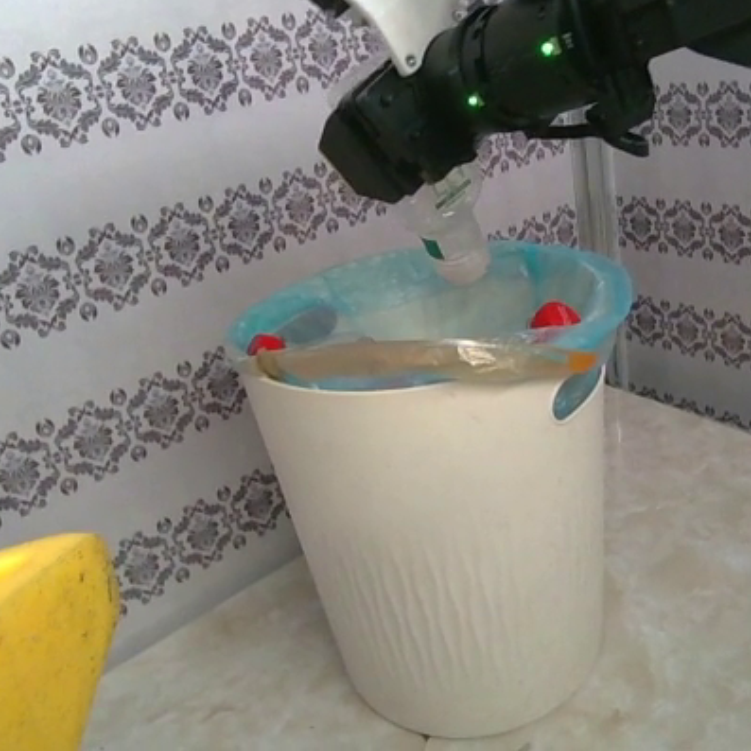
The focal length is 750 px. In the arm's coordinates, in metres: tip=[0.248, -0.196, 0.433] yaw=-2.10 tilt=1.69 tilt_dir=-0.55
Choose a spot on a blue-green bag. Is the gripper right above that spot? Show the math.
Blue-green bag: pixel (587, 286)
Where the gripper would land: below the picture
Offset right in the picture: about 0.093 m
Offset up in the picture: about 0.425 m
Picture right, in the arm's axes = (cos(yaw), sin(yaw)) = (cos(-2.10), sin(-2.10)) = (-0.505, -0.863)
Picture up, in the arm's axes = (-sin(yaw), cos(yaw)) = (0.863, -0.505)
Move = offset right * picture right + offset up * picture up = 0.093 * (-0.505, -0.863) + 0.425 * (0.863, -0.505) = (0.320, -0.295) m
New position = tip + move = (0.248, -0.196) + (0.320, -0.295) = (0.568, -0.491) m
Distance to move = sqrt(0.320^2 + (-0.295)^2) = 0.435 m
Lined up (within 0.02 m)? 0.435 >= 0.02, so no
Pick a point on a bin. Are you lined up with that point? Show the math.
Bin: pixel (445, 545)
Where the gripper would land: below the picture
Offset right in the picture: about -0.024 m
Offset up in the picture: about 0.303 m
Picture right, in the arm's axes = (cos(yaw), sin(yaw)) = (cos(-2.10), sin(-2.10)) = (-0.505, -0.863)
Picture up, in the arm's axes = (-sin(yaw), cos(yaw)) = (0.863, -0.505)
Move = offset right * picture right + offset up * picture up = -0.024 * (-0.505, -0.863) + 0.303 * (0.863, -0.505) = (0.274, -0.132) m
New position = tip + move = (0.248, -0.196) + (0.274, -0.132) = (0.522, -0.328) m
Distance to move = sqrt(0.274^2 + (-0.132)^2) = 0.304 m
Lined up (within 0.02 m)? 0.304 >= 0.02, so no
